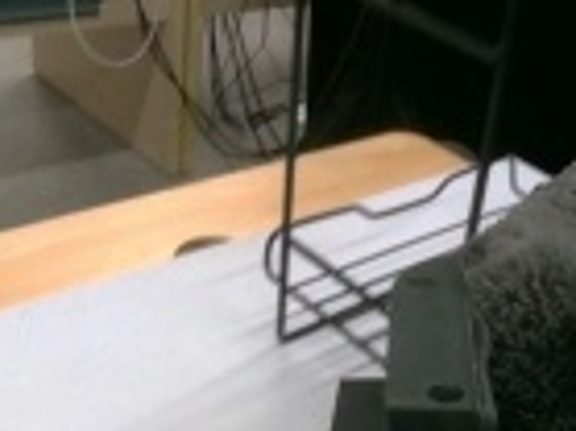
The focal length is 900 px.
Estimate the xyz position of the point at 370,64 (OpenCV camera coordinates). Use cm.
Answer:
(14.9, -26.2, 158.5)

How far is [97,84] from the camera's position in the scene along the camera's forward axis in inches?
80.24

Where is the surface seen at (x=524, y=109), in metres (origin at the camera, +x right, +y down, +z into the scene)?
(0.423, -0.189, 1.580)

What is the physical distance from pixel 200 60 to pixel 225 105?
0.495 feet

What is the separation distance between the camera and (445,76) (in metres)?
1.588

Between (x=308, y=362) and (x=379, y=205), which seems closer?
(x=308, y=362)

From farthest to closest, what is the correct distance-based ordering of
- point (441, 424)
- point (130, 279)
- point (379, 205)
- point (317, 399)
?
1. point (379, 205)
2. point (130, 279)
3. point (317, 399)
4. point (441, 424)

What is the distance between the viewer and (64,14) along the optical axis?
160.1cm

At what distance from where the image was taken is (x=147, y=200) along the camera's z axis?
23.95 inches

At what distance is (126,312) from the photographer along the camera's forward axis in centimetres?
47.1

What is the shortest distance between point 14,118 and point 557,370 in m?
2.065

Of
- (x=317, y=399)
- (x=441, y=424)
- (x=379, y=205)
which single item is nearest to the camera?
(x=441, y=424)

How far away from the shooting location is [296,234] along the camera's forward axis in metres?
0.553

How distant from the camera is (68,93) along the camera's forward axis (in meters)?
2.167

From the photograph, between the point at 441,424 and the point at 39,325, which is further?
the point at 39,325

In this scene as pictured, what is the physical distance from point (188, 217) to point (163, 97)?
1280 mm

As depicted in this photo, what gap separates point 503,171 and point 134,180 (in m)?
1.312

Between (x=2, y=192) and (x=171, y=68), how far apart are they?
0.392 m

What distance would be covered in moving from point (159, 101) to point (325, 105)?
1.206 ft

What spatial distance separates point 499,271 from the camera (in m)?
0.102

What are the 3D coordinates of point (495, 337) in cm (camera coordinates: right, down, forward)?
(2.3, 1.3, 9.6)

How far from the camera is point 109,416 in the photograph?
405 mm
